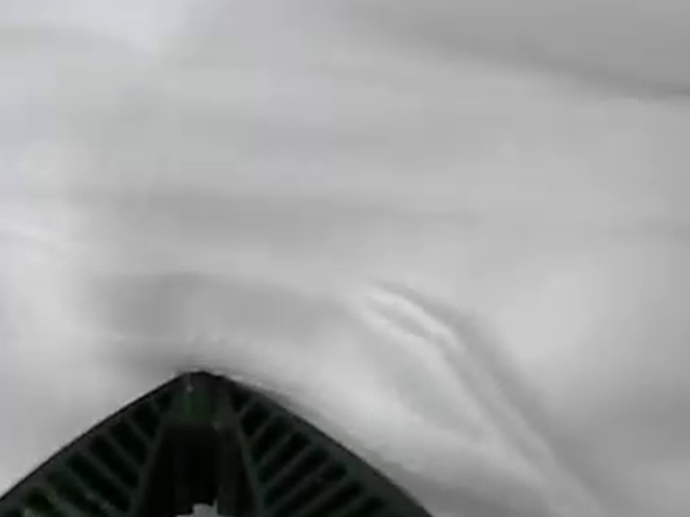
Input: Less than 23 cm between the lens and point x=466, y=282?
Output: Yes
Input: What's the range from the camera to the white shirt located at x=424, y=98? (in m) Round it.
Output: 0.12 m
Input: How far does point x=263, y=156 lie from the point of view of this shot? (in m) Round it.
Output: 0.12 m
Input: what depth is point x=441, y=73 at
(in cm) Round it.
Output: 12 cm
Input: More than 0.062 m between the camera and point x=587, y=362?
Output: Yes
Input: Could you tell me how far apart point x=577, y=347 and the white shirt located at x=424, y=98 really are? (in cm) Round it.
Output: 4 cm
